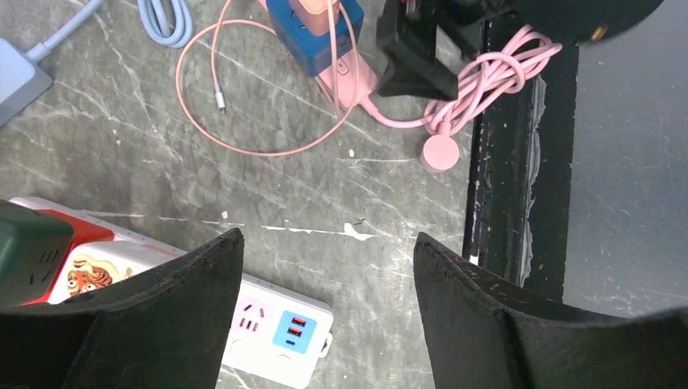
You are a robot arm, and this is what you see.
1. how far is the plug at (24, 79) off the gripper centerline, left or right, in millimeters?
271 mm left.
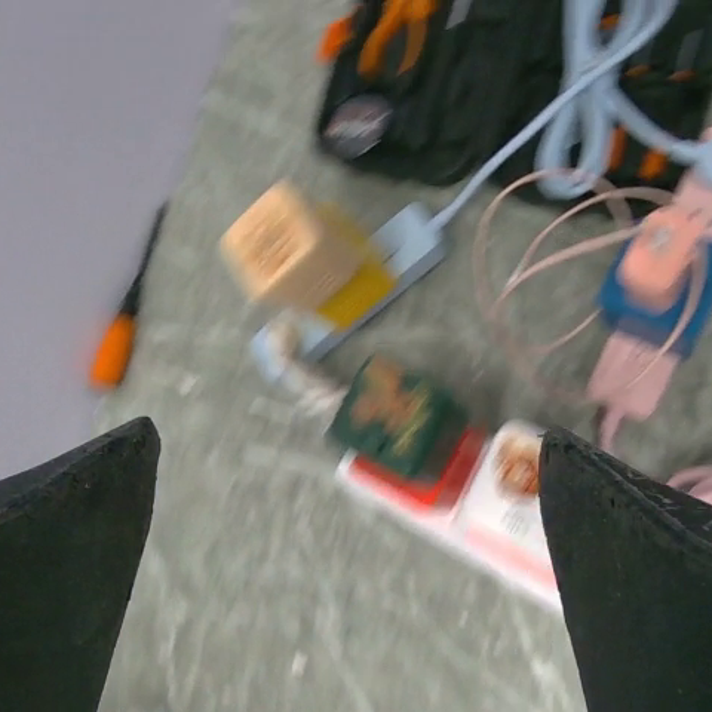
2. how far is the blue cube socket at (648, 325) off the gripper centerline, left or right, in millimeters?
165 mm right.
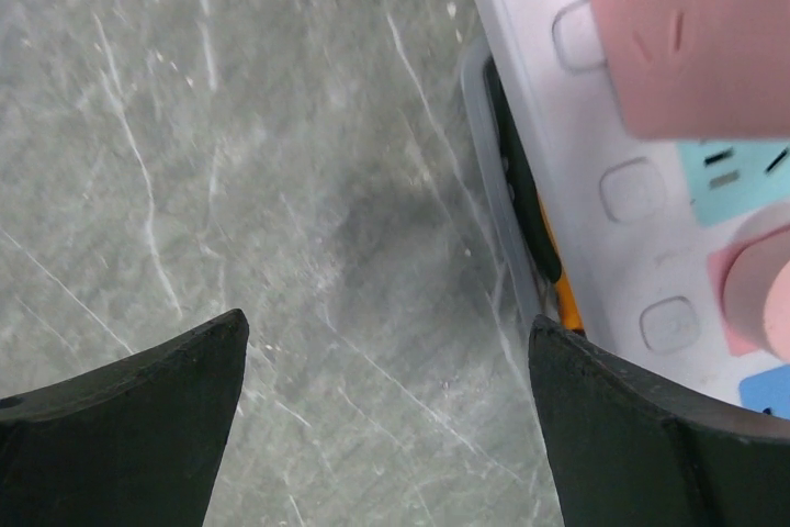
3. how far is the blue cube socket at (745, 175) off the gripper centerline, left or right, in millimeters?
96 mm right.
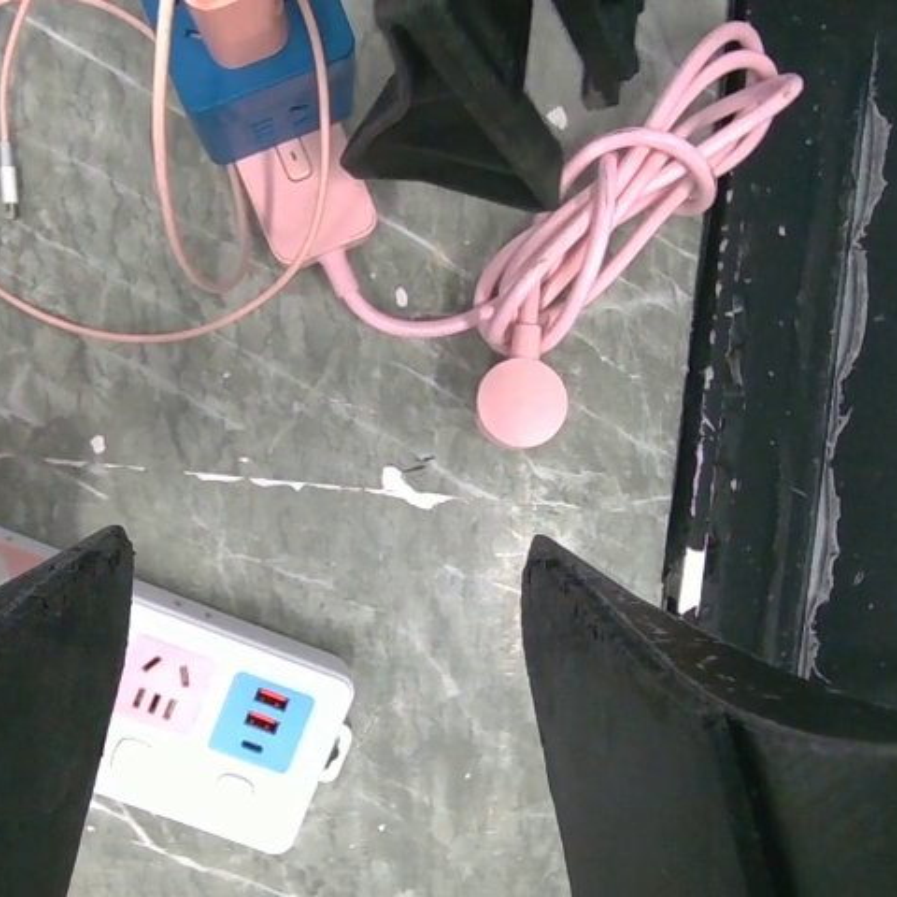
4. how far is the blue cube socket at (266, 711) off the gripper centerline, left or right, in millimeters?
31 mm left.
